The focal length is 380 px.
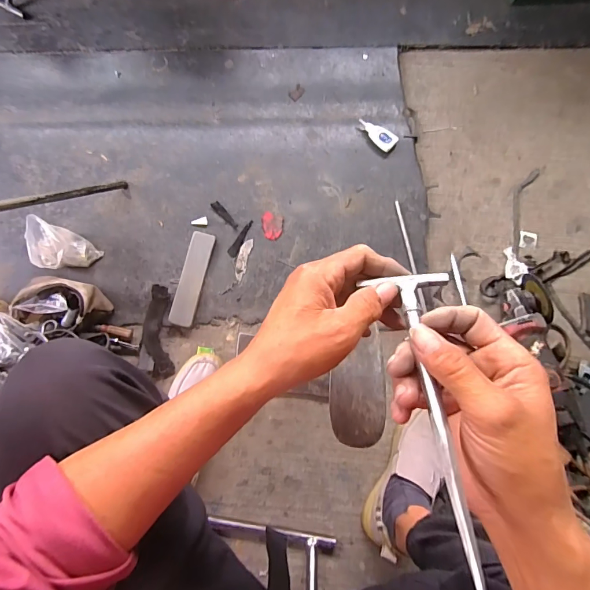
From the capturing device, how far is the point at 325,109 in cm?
81.8

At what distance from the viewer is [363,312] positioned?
0.932 ft

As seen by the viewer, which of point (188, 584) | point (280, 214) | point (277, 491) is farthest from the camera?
point (280, 214)

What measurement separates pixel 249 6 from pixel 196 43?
0.479 feet

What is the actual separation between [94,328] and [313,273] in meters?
0.54

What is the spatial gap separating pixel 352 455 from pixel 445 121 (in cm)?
70.2

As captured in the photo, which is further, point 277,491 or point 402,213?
point 402,213

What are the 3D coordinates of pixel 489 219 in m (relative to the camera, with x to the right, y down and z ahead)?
(0.387, -0.159, 0.836)

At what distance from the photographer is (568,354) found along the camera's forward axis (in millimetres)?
800

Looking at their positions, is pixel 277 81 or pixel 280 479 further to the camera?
pixel 277 81

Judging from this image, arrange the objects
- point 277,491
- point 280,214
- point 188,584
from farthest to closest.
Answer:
point 280,214, point 277,491, point 188,584

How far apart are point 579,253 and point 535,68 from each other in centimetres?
40.1

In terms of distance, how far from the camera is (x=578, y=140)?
2.844ft

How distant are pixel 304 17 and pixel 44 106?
594mm

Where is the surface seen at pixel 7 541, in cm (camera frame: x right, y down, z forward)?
(-17.9, 15.2, 22.5)

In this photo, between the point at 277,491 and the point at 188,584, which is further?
the point at 277,491

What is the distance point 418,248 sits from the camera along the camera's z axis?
2.614 ft

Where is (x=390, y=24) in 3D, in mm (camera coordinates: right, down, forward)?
(200, -590, 827)

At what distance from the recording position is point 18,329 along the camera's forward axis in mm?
590

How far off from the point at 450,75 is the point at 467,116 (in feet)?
0.32

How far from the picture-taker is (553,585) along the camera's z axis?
24.3cm

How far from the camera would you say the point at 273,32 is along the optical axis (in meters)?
0.79

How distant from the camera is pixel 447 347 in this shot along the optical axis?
0.867 ft
